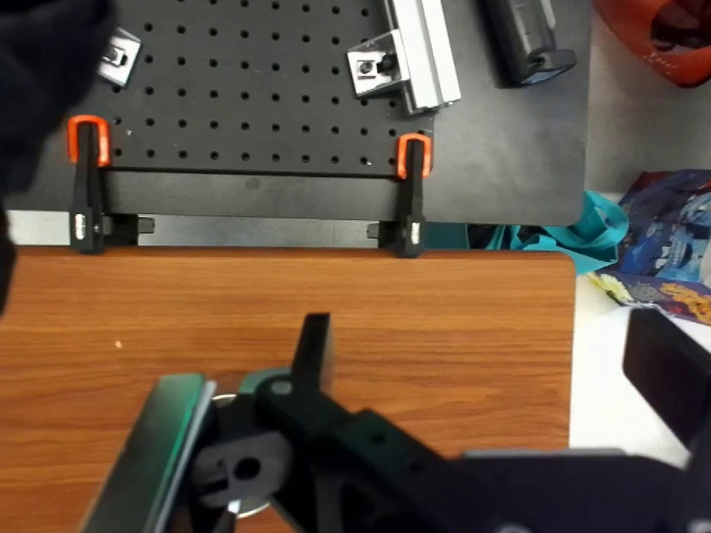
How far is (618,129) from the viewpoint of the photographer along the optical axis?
1261mm

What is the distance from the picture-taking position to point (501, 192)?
1.604ft

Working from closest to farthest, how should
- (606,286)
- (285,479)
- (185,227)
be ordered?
(285,479) → (185,227) → (606,286)

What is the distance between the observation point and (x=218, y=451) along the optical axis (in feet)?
0.33

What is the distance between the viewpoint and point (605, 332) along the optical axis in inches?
50.39

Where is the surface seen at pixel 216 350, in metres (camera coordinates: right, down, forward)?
(-0.116, 0.071, 0.463)

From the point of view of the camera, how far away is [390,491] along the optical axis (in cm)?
7.9

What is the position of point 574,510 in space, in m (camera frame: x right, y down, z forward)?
(0.032, 0.036, 0.077)

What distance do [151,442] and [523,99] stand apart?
46.7 cm

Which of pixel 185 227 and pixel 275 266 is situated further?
pixel 185 227

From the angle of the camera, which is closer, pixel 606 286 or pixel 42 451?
pixel 42 451

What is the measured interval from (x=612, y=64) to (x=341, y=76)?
1.04 m

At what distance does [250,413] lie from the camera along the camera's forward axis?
114 millimetres

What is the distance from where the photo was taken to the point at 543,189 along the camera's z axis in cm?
49.3

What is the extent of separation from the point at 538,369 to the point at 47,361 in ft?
1.37

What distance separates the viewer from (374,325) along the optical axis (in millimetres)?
474

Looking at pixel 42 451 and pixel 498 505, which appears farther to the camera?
pixel 42 451

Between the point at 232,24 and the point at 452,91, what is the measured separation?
185 mm

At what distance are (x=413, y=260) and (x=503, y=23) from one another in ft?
0.71

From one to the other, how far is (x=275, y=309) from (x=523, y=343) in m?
0.23

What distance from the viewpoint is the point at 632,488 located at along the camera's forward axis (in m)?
0.08

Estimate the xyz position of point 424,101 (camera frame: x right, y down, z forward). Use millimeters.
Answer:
(56, -134, 437)

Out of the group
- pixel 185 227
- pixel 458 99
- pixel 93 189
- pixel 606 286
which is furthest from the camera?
pixel 606 286
